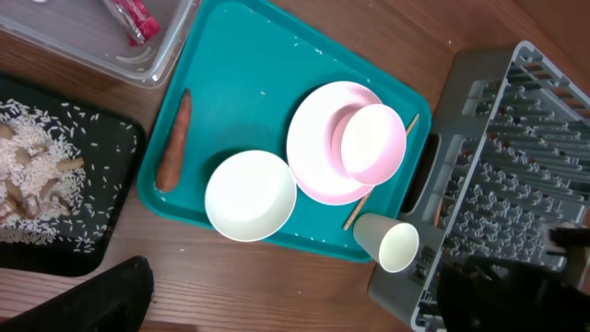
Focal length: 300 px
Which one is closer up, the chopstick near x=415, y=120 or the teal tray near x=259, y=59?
the teal tray
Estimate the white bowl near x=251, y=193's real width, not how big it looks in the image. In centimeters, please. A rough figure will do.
12 centimeters
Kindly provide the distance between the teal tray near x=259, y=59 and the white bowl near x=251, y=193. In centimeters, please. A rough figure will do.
18 centimeters
